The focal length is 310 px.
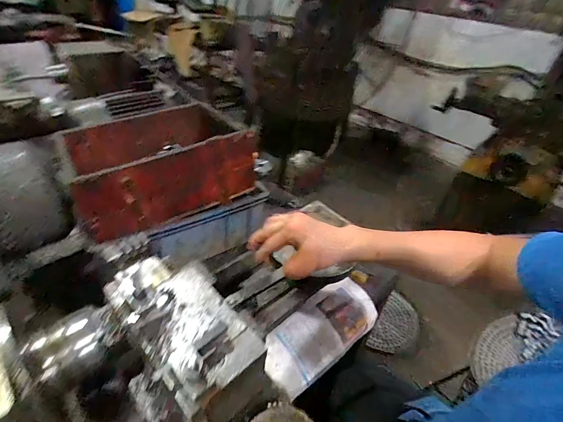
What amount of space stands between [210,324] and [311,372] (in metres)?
0.256

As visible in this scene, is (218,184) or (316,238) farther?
(218,184)

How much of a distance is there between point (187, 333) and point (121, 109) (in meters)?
0.748

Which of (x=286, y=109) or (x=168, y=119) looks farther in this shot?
(x=286, y=109)

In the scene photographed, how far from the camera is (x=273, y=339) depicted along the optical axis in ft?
1.883

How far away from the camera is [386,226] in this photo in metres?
2.370

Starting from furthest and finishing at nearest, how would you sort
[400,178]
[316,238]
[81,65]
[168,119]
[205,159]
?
[400,178], [81,65], [168,119], [205,159], [316,238]

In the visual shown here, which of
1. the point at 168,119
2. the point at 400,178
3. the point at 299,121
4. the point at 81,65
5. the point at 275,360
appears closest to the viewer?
the point at 275,360

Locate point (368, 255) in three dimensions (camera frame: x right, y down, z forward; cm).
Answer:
(11.2, 5.8, 40.2)

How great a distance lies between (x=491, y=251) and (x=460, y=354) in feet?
4.098

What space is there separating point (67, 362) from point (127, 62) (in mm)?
1175

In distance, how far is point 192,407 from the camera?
0.331 meters

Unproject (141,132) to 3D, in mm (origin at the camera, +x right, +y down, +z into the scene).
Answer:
(-334, -188, 743)

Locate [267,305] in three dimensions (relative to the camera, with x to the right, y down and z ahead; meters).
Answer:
(-0.025, 0.164, 0.541)

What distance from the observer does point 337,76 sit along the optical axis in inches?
44.24

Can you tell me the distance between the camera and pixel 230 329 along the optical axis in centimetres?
40.7

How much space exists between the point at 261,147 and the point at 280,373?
1544 mm

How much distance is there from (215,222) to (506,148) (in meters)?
1.618

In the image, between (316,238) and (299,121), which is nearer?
(316,238)

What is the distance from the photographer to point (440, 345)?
1.408 m

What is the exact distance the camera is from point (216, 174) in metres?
0.656

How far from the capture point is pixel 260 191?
0.789 meters

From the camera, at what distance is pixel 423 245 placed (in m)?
0.416
